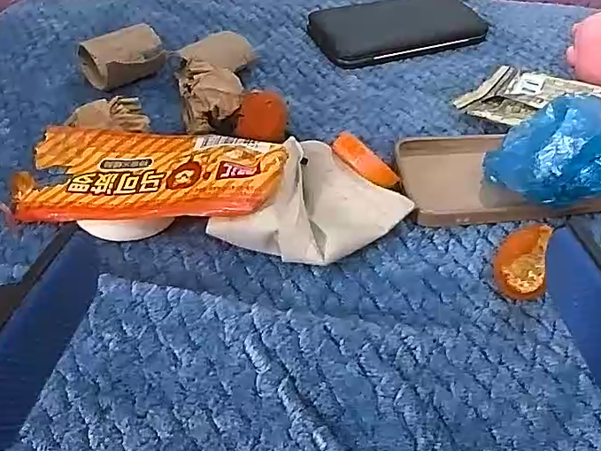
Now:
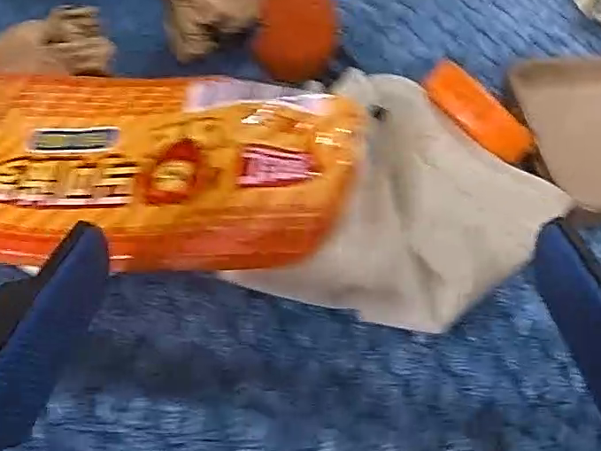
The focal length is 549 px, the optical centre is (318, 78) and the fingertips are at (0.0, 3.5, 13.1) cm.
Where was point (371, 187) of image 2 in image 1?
[290, 189]
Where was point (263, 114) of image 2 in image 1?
[234, 150]
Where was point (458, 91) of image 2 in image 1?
[350, 148]
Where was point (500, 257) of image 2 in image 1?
[364, 230]
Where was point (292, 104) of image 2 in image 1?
[251, 147]
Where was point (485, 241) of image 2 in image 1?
[355, 222]
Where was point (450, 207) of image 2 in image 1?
[337, 205]
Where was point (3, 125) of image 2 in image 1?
[82, 155]
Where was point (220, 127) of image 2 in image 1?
[211, 155]
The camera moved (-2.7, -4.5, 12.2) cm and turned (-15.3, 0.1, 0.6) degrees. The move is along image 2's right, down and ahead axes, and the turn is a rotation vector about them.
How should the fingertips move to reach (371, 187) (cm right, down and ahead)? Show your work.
In image 1: (290, 189)
Lens distortion: small
Corrected for the turn = (290, 189) rotated by (15.3, -0.1, -0.6) degrees = (290, 41)
Disparity in y = 41 − 187 = -146 px
Pixels from centre = 41 − 78 = -37 px
Depth = (focal length × move down − pixels from centre × move ahead) / disparity = (549 × (-4.5) − (-37) × 12.2) / (-146) = (-2470.5 − (-451.4)) / (-146) = -2019.1 / (-146) = 13.8 cm
Right of the camera = (x − centre x) × depth / focal length = (371 − 318) × 13.8 / 549 = 1.3 cm
Down from the camera = (y − centre y) × depth / focal length = (187 − 78) × 13.8 / 549 = 2.7 cm
Offset = (right, down, depth) − fingertips = (1.3, 2.7, 13.8) − (0.0, 3.5, 13.1) = (1.3, -0.8, 0.7) cm
Between the fingers? maybe
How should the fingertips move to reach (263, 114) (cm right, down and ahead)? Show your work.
In image 1: (234, 150)
Lens distortion: small
Corrected for the turn = (234, 150) rotated by (15.3, -0.1, -0.6) degrees = (233, 3)
Disparity in y = 3 − 114 = -111 px
Pixels from centre = 3 − 78 = -75 px
Depth = (focal length × move down − pixels from centre × move ahead) / disparity = (549 × (-4.5) − (-75) × 12.2) / (-111) = (-2470.5 − (-915)) / (-111) = -1555.5 / (-111) = 14.0 cm
Right of the camera = (x − centre x) × depth / focal length = (263 − 318) × 14.0 / 549 = -1.4 cm
Down from the camera = (y − centre y) × depth / focal length = (114 − 78) × 14.0 / 549 = 0.9 cm
Offset = (right, down, depth) − fingertips = (-1.4, 0.9, 14.0) − (0.0, 3.5, 13.1) = (-1.4, -2.6, 0.9) cm
Between the fingers? no
